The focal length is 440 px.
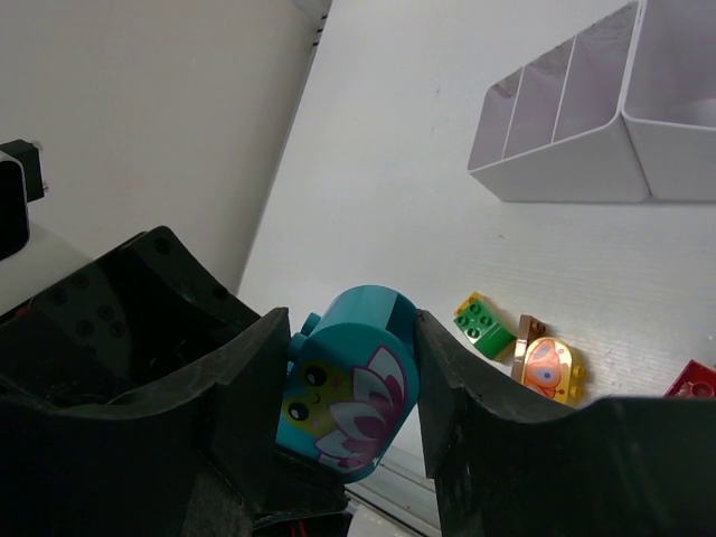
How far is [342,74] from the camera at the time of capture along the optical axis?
2.345 ft

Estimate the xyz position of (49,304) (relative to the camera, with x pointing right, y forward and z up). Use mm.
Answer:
(-115, 156, -14)

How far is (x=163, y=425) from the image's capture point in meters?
0.058

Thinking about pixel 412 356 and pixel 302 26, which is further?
pixel 302 26

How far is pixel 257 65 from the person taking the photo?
0.774 metres

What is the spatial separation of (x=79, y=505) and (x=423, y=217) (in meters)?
0.494

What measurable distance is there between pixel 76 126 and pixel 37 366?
586 millimetres

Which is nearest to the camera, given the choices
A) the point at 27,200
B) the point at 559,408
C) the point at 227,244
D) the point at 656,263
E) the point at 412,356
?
the point at 559,408

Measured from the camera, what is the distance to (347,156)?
0.647 m

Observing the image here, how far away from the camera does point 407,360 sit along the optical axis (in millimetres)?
125

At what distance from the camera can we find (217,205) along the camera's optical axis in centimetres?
74.3

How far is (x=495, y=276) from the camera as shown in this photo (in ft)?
1.459

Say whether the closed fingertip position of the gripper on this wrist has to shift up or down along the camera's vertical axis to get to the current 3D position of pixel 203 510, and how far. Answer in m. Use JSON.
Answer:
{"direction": "down", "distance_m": 0.023}

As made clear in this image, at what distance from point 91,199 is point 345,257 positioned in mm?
368

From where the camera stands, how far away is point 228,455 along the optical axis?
84mm

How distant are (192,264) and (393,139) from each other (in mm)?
452

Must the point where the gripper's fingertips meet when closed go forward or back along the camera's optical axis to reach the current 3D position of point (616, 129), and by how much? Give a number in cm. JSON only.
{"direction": "forward", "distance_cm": 13.2}

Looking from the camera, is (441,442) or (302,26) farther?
(302,26)

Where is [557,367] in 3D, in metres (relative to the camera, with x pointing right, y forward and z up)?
(0.153, 0.353, -0.083)

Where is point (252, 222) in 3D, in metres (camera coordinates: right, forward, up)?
(-0.208, 0.791, 0.078)

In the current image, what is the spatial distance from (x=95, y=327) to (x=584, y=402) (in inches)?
14.02

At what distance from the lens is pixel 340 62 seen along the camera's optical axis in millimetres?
730

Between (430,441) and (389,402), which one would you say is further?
(389,402)

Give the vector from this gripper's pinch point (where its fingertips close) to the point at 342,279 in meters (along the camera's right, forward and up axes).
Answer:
(-0.027, 0.430, 0.001)

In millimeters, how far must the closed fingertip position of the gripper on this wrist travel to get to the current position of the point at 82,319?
103

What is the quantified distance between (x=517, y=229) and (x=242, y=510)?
1.323 ft

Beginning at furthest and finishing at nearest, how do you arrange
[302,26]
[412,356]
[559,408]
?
[302,26]
[412,356]
[559,408]
